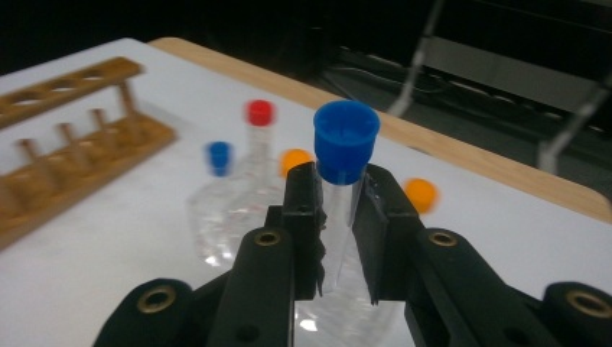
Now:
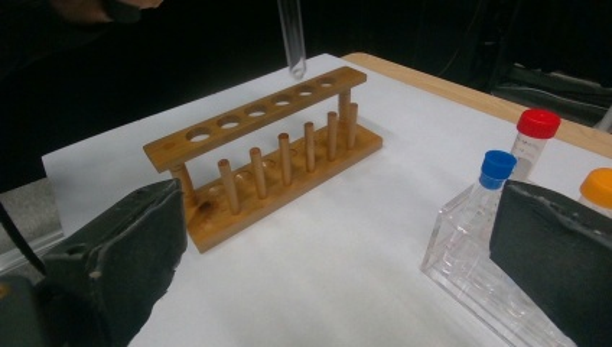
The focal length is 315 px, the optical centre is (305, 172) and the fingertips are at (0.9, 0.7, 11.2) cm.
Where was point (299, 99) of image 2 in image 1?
[53, 95]
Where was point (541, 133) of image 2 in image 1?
[262, 122]
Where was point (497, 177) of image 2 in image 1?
[217, 166]
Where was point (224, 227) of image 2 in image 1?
out of view
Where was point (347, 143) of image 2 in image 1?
[131, 140]
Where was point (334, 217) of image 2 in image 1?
[114, 221]
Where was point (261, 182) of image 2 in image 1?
[6, 199]
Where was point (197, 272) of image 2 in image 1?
out of view
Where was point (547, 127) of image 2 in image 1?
[263, 117]
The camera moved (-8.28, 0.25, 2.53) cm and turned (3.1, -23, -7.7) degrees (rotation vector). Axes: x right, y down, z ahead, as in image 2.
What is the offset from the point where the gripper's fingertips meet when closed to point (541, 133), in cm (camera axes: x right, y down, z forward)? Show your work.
In image 1: (262, 122)
Lens distortion: small
With the camera's turn undone = (262, 122) rotated by (-3.1, 23, 7.7) degrees = (396, 142)
Disparity in x = 396 − 541 = -145 px
Pixels from centre = 396 − 305 = 91 px
Depth = (focal length × move right − pixels from centre × move ahead) / disparity = (315 × (-8.28) − 91 × 2.53) / (-145) = (-2608.2 − 230.23) / (-145) = -2838.43 / (-145) = 19.6 cm
Right of the camera ≈ 14.9 cm
Down from the camera ≈ -2.5 cm
Offset = (right, down, depth) − fingertips = (14.9, -2.5, 19.6) − (0.9, 0.7, 11.2) = (14.0, -3.2, 8.4) cm
Between the fingers? no
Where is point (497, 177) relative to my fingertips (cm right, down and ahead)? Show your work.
In image 1: (217, 166)
Lens distortion: small
With the camera's turn undone = (217, 166) rotated by (-3.1, 23, 7.7) degrees = (346, 180)
Disparity in x = 346 − 497 = -151 px
Pixels from centre = 346 − 305 = 41 px
Depth = (focal length × move right − pixels from centre × move ahead) / disparity = (315 × (-8.28) − 41 × 2.53) / (-151) = (-2608.2 − 103.73) / (-151) = -2711.93 / (-151) = 18.0 cm
Right of the camera = (x − centre x) × depth / focal length = (497 − 305) × 18.0 / 315 = 11.0 cm
Down from the camera = (y − centre y) × depth / focal length = (177 − 172) × 18.0 / 315 = 0.3 cm
Offset = (right, down, depth) − fingertips = (11.0, 0.3, 18.0) − (0.9, 0.7, 11.2) = (10.1, -0.4, 6.8) cm
Between the fingers? no
